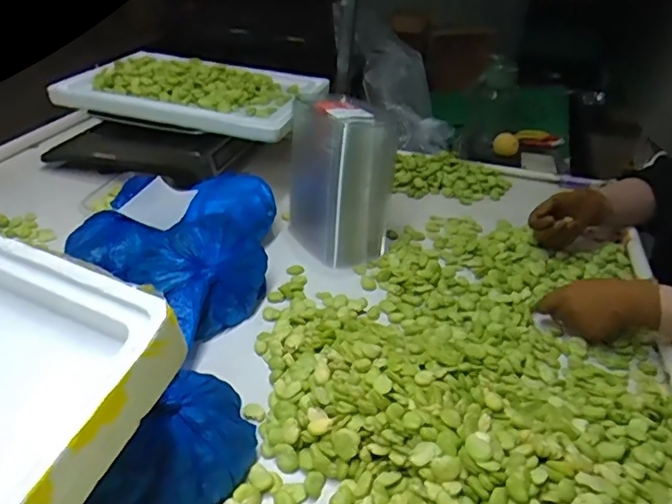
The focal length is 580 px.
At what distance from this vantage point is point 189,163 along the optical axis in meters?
0.978

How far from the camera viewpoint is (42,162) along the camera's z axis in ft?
3.493

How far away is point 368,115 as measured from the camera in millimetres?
822

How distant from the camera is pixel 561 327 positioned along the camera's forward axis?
768 millimetres

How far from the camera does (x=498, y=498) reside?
47.9cm

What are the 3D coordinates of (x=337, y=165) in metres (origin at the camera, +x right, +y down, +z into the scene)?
(0.002, -0.123, 0.816)

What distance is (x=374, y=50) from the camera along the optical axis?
1554 mm

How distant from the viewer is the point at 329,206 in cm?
85.6

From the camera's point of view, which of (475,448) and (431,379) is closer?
(475,448)

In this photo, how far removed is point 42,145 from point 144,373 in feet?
2.684

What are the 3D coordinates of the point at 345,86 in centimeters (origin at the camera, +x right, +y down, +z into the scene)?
(1.9, -35.0, 121.2)

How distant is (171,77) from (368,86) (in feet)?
2.220

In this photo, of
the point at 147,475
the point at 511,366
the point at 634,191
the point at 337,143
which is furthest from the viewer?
the point at 634,191

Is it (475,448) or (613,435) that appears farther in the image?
(613,435)

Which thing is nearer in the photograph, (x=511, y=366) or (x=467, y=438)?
(x=467, y=438)

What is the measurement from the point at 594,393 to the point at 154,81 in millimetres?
858

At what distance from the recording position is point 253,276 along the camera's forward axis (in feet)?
2.489

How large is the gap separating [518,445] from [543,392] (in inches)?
5.31

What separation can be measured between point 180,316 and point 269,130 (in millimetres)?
385

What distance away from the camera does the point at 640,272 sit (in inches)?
34.81

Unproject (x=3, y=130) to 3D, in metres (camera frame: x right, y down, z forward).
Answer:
(-1.184, -0.432, 2.047)

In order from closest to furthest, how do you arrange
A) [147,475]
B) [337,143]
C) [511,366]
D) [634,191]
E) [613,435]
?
[147,475], [613,435], [511,366], [337,143], [634,191]

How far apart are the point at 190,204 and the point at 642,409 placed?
62.9 centimetres
